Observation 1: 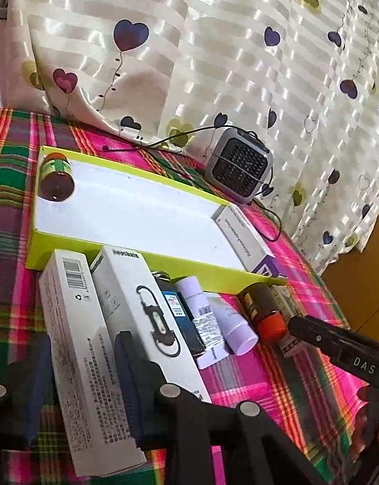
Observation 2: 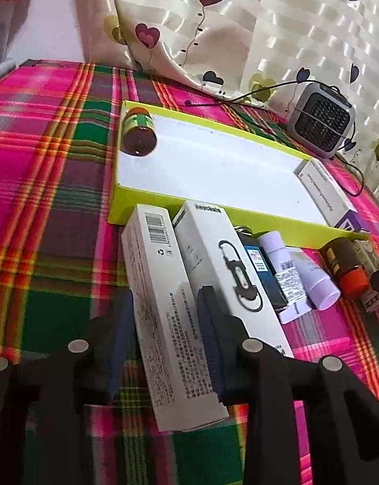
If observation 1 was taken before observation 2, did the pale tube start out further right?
no

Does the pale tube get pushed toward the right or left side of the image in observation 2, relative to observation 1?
right

